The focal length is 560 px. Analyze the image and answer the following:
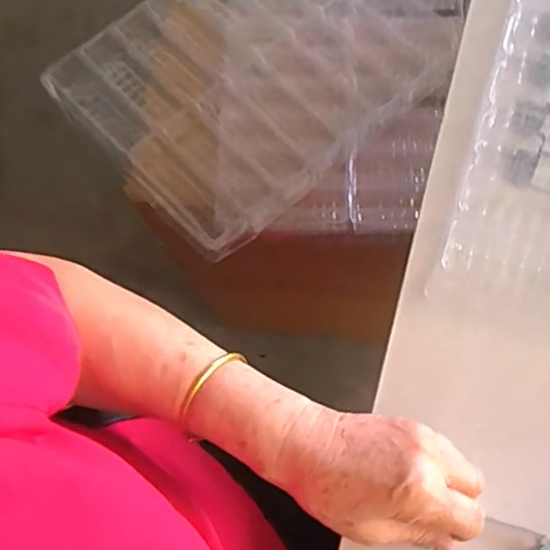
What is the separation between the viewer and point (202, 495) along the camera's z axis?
456 mm

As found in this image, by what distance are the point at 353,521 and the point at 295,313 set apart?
0.799 metres

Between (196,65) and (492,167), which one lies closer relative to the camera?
(492,167)

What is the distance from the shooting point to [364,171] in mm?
770

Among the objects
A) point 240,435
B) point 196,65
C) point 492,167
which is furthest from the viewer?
point 196,65

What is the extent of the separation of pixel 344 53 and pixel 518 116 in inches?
17.12

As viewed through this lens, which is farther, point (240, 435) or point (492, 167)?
point (492, 167)

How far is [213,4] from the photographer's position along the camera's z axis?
0.903 m

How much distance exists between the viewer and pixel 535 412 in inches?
15.23

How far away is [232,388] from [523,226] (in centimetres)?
27.7

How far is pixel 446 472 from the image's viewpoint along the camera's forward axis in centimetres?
31.6

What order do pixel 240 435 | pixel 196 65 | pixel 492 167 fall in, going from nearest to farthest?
pixel 240 435, pixel 492 167, pixel 196 65

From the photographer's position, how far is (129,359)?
37.7 centimetres

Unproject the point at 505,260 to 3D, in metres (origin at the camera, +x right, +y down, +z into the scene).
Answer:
(0.189, -0.013, 0.444)

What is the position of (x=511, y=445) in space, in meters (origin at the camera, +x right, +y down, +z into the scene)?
(0.177, 0.126, 0.380)

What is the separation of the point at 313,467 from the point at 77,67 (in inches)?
27.88

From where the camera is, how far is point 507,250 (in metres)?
0.448

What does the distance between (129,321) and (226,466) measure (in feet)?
0.511

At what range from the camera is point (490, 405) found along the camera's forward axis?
397mm

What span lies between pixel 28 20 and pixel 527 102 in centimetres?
181.2

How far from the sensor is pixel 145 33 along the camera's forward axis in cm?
87.9

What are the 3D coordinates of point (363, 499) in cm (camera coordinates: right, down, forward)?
(5.0, 13.2, 30.7)
